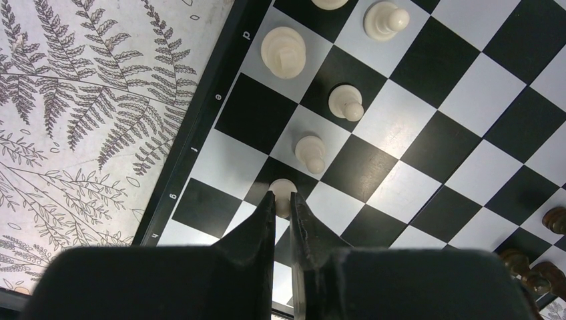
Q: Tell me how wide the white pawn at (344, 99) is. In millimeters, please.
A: 15 millimeters
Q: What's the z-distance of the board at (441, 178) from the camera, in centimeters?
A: 16.1 centimeters
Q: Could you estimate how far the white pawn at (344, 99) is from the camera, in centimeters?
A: 13.3 centimeters
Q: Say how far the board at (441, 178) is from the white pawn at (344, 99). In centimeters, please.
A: 7.7 centimeters
